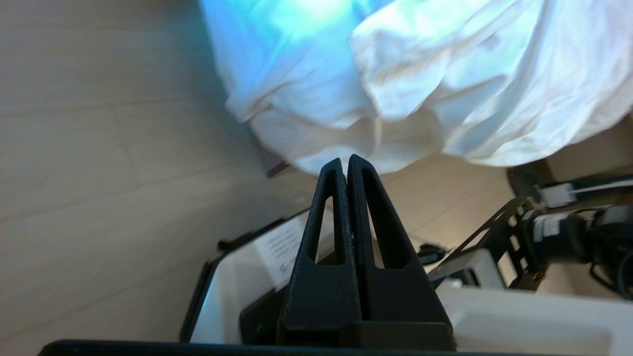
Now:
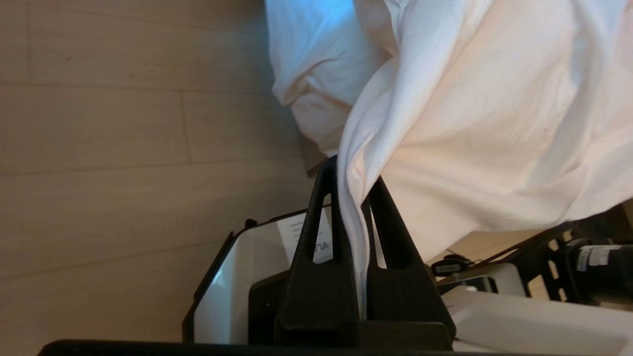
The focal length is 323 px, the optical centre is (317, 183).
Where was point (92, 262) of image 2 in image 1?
[47, 318]
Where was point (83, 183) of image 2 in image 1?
[14, 232]
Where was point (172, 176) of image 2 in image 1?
[123, 204]
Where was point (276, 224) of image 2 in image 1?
[253, 243]
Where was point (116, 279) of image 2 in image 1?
[81, 330]
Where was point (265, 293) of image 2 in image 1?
[256, 315]
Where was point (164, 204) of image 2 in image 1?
[120, 237]
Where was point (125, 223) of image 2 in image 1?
[78, 267]
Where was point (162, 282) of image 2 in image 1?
[134, 320]
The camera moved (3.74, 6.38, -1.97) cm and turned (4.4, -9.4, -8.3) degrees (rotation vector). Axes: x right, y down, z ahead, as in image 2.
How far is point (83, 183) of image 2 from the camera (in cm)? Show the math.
Match in image 1: (14, 232)
Lens distortion: small
Corrected for the turn = (14, 232) rotated by (-4.4, 9.4, 8.3) degrees = (94, 214)
Parallax in y = 214 - 183 = 31 px
Pixels from centre = 214 - 183 = 31 px
Depth = (focal length * move down - pixels from centre * move ahead) / parallax = (323 * 6.38 - 31 * (-1.97)) / 31 = (2060.74 - (-61.07)) / 31 = 2121.81 / 31 = 68.4 cm
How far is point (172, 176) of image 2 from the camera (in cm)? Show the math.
Match in image 1: (123, 204)
Lens distortion: small
Corrected for the turn = (123, 204) rotated by (-4.4, 9.4, 8.3) degrees = (186, 204)
Parallax in y = 204 - 176 = 28 px
Pixels from centre = 204 - 183 = 21 px
Depth = (focal length * move down - pixels from centre * move ahead) / parallax = (323 * 6.38 - 21 * (-1.97)) / 28 = (2060.74 - (-41.37)) / 28 = 2102.11 / 28 = 75.1 cm
